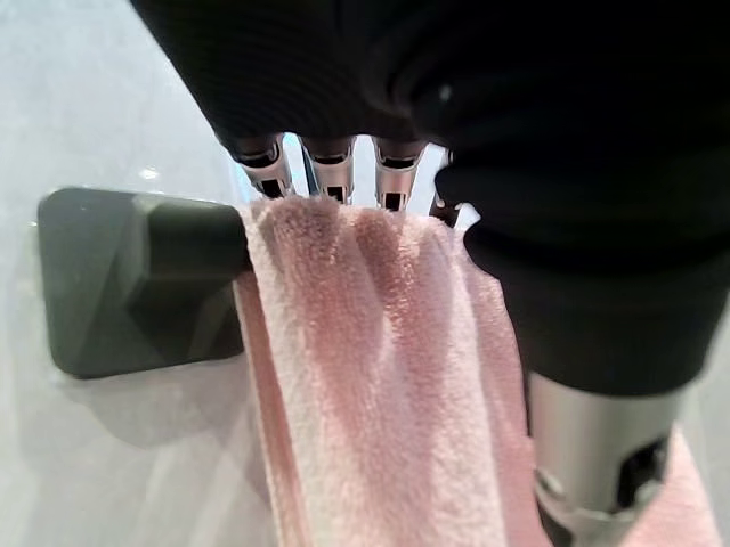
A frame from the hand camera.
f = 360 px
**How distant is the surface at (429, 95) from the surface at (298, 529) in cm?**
~12.0 cm.

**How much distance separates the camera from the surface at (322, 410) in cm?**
~10.5 cm.

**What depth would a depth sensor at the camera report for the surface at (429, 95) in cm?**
~5.8 cm.

